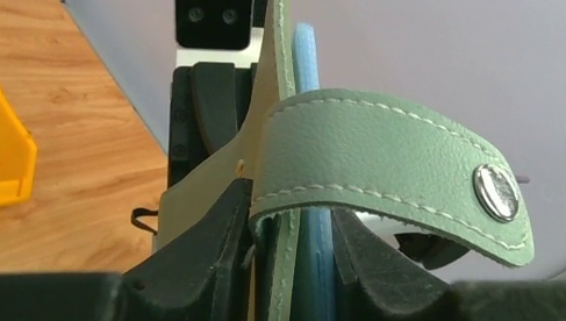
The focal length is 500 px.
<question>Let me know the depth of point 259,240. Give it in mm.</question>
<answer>approx. 111mm</answer>
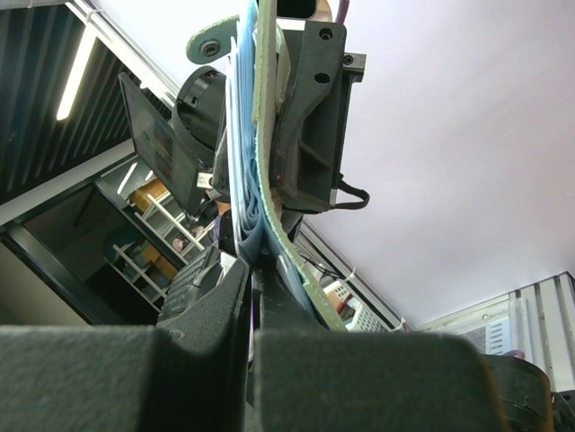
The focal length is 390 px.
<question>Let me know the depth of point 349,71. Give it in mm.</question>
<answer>approx. 222mm</answer>
